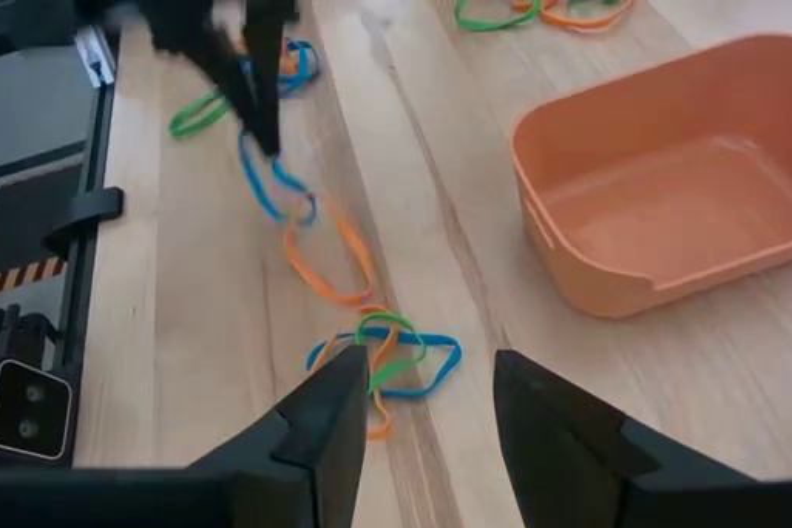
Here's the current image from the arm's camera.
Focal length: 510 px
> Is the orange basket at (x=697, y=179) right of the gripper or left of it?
Going by the photo, right.
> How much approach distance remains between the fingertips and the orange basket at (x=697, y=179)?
Around 17.8 centimeters to go.
